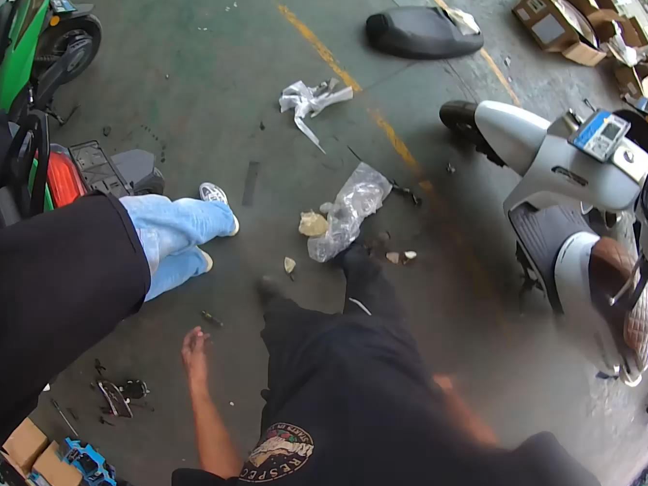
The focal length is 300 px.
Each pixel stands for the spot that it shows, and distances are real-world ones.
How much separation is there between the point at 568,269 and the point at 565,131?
659 mm

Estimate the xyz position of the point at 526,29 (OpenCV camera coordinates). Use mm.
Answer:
(1321, -1456, 1251)

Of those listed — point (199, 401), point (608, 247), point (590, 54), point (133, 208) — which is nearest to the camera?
point (199, 401)

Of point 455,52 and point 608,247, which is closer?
point 608,247

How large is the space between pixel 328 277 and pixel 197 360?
839mm

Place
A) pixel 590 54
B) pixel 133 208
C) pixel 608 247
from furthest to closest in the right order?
pixel 590 54
pixel 608 247
pixel 133 208

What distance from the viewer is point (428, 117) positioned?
1.278 meters

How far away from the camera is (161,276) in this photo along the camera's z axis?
0.912m

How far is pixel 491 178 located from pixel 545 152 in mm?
578

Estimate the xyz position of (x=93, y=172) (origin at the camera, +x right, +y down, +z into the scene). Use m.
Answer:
(-0.719, -0.219, 0.699)

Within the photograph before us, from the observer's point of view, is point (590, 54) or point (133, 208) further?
point (590, 54)

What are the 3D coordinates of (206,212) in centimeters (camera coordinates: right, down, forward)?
(-41.3, -10.7, 98.7)

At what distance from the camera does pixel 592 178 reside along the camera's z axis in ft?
1.882

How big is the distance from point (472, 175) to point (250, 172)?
1.076m

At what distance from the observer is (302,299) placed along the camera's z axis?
1.225m

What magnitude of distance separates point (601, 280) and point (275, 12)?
1944mm

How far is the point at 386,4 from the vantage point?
1.187m

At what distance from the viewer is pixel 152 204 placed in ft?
2.108

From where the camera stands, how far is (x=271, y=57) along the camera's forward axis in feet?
3.974

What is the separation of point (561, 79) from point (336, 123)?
165.1 cm

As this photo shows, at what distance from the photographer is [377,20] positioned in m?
1.156

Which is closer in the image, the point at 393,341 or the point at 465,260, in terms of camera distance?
the point at 393,341

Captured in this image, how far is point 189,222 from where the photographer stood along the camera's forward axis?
82.9cm
